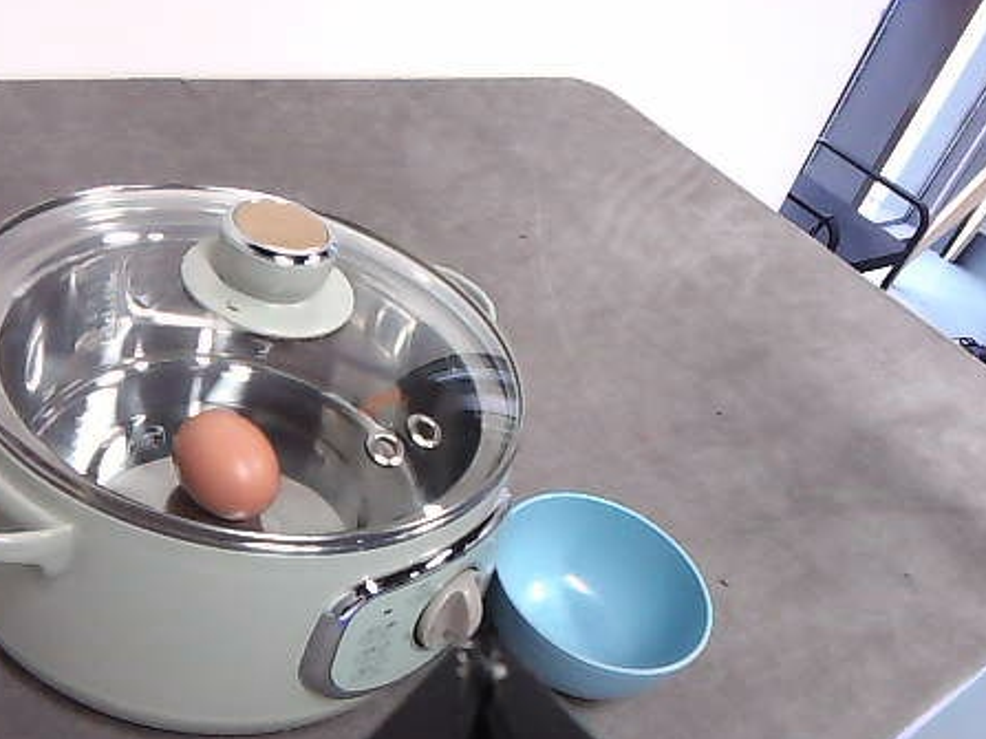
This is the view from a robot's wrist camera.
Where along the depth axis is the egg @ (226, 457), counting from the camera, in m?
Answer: 0.448
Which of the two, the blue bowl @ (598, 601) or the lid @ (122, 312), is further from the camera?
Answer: blue bowl
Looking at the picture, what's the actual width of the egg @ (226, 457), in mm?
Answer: 54
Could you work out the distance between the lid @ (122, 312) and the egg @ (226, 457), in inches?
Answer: 3.6
